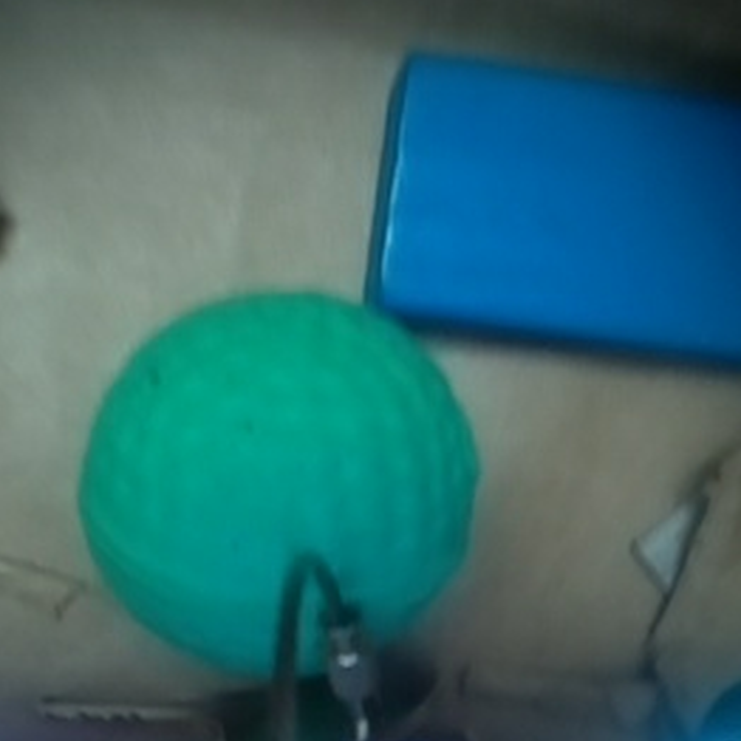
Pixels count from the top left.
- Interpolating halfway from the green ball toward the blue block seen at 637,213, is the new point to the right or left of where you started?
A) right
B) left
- A
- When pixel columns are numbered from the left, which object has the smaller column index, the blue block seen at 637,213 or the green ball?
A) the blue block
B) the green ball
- B
